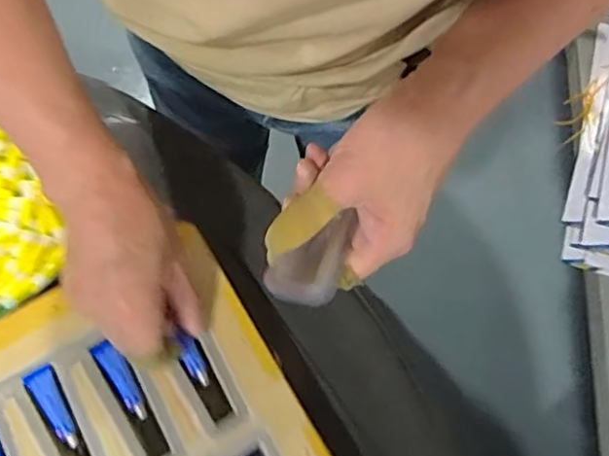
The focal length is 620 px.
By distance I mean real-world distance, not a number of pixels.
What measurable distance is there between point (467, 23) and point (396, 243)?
128 mm

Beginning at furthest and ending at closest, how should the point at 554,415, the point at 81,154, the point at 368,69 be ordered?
the point at 554,415, the point at 368,69, the point at 81,154

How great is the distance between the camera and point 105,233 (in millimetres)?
378

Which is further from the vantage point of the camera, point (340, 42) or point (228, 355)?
point (228, 355)

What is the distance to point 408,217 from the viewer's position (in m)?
0.338

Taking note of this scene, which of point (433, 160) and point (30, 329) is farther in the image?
point (30, 329)

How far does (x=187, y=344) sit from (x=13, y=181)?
0.660ft

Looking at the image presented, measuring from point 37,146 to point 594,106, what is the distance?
0.444m

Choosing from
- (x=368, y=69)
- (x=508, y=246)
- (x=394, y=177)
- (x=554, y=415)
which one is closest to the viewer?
(x=394, y=177)

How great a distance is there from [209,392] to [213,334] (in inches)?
1.57

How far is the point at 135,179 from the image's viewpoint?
0.389 meters

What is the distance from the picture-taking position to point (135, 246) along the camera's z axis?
380mm

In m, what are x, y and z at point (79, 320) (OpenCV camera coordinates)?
(-0.161, 0.066, 0.437)

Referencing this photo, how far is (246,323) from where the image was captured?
1.480 feet

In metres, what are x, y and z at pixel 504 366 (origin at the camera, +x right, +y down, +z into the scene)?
(0.405, 0.280, 1.278)

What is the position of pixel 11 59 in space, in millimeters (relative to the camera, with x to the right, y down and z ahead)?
(-166, -95, 345)

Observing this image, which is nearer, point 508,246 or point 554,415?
point 554,415

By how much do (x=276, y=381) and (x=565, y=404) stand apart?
963 mm

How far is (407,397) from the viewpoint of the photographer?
19.01 inches

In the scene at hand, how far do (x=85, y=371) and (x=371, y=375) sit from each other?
0.705 feet

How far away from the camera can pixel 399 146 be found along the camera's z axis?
32.2 cm

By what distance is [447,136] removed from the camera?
32.8 centimetres

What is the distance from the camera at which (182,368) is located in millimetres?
429
